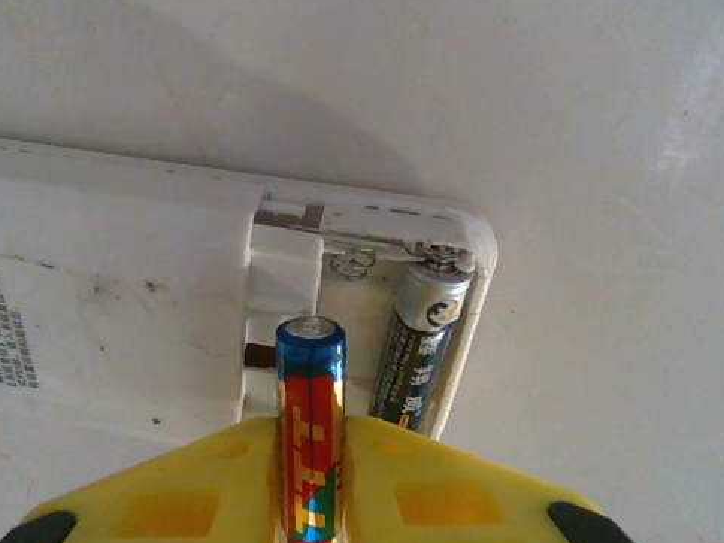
The TCP, moving up or down in the tool frame to center on the battery seen at x=432, y=290, needs to go 2.6 cm up.
The left-right offset of the battery seen at x=432, y=290 with respect to the end effector is 1.8 cm right.
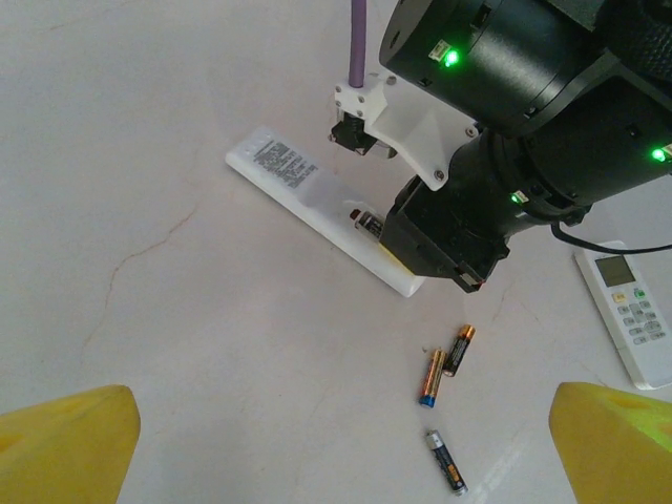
The left-right offset of the white remote seen at x=637, y=328 with respect to the end effector is 25.8 cm right.
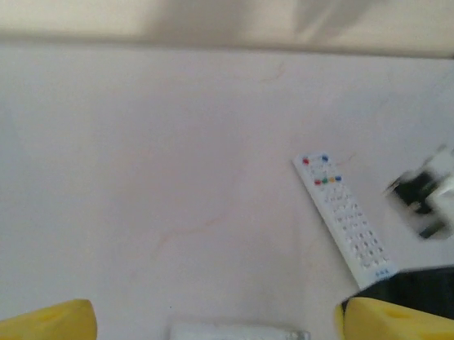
The left-right offset of the white remote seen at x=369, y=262 with respect to the end effector is 16.1 cm right.
